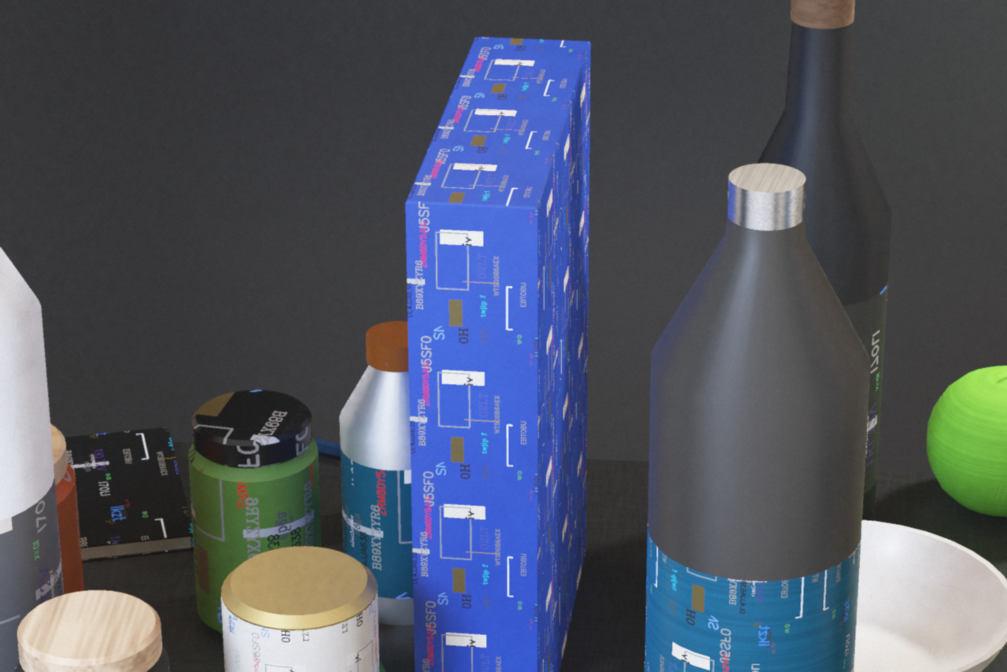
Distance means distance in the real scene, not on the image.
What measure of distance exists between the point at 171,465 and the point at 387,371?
0.725ft

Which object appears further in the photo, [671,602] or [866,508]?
[866,508]

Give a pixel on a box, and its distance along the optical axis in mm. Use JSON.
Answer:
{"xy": [500, 360], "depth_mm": 1236}

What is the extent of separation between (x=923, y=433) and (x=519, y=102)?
2.248ft

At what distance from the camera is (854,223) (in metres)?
1.405

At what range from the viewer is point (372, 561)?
1.429 m

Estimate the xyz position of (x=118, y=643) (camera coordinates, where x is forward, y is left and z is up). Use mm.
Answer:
(1176, 154, -123)

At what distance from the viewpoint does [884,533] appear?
1.446m

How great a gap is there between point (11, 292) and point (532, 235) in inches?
8.47

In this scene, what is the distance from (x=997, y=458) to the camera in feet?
4.902

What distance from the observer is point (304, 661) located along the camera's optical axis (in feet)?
3.997

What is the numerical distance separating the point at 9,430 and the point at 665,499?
0.890ft

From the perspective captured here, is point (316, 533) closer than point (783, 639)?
No

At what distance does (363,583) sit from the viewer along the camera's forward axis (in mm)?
1237

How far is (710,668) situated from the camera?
119.4 centimetres

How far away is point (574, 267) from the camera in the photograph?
4.492 ft

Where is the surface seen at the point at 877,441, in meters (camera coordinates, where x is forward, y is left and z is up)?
(1.477, -0.189, -0.053)

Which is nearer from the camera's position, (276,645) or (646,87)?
(276,645)
